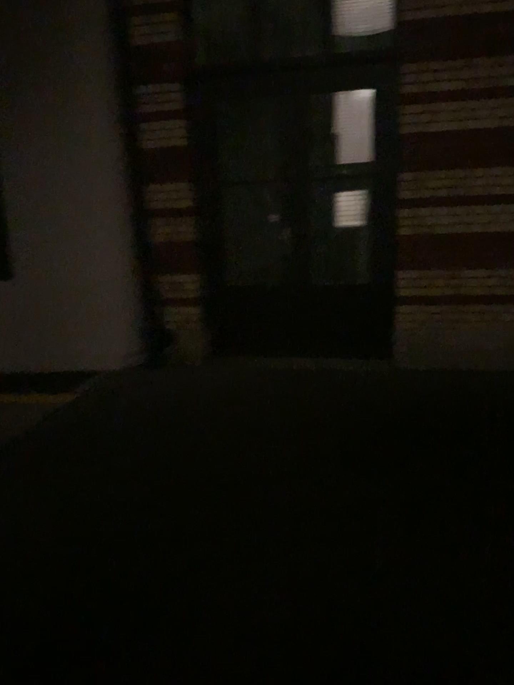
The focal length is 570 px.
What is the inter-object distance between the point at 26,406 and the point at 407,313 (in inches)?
121

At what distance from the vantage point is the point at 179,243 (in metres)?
4.99

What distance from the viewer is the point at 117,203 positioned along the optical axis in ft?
16.1

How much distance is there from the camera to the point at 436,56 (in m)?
4.26

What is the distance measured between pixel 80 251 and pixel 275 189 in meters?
1.77

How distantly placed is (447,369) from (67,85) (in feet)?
12.6

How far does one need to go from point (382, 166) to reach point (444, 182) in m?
0.54

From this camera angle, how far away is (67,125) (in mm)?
4723

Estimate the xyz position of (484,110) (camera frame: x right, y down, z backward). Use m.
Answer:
(1.69, -1.66, -4.22)

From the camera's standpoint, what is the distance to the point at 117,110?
471 centimetres

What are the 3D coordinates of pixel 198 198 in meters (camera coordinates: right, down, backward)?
(-0.50, -1.19, -4.97)

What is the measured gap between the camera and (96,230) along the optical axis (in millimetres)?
4922

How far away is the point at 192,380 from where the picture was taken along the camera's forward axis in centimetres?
470

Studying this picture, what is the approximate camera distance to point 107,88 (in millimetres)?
4660

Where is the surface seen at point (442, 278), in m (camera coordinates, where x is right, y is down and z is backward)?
(1.49, -0.45, -4.59)

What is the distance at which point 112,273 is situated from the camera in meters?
5.00
